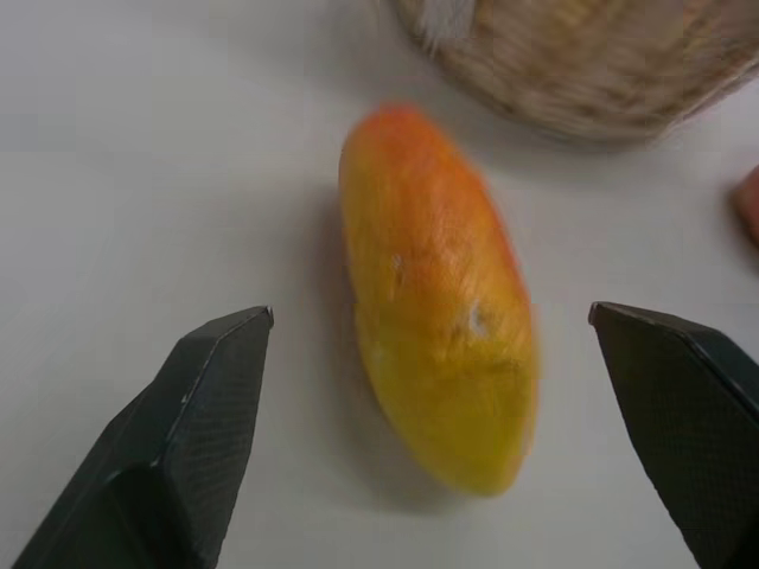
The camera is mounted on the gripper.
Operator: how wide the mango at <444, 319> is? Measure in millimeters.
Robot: Just about 48 millimeters.
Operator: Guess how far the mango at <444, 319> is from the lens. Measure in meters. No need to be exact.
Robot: It's 0.11 meters away.
